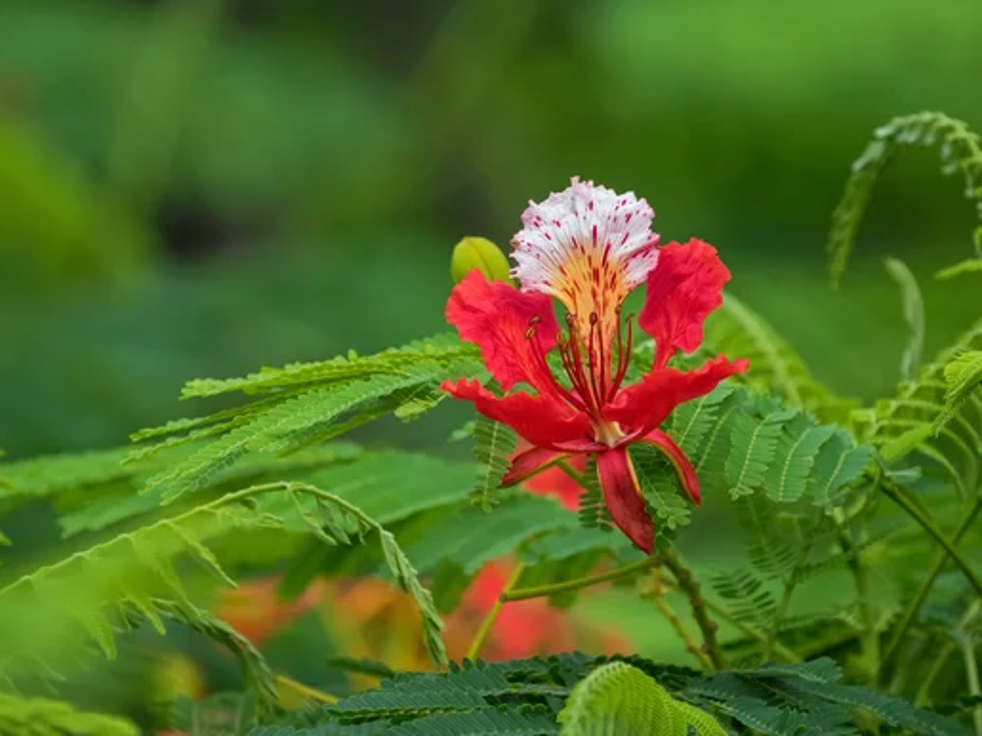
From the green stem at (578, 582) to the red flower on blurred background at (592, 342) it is 7.2 centimeters.
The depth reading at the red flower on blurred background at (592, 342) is 77.8 centimeters.
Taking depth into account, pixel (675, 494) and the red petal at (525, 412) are 5.0 centimeters apart.
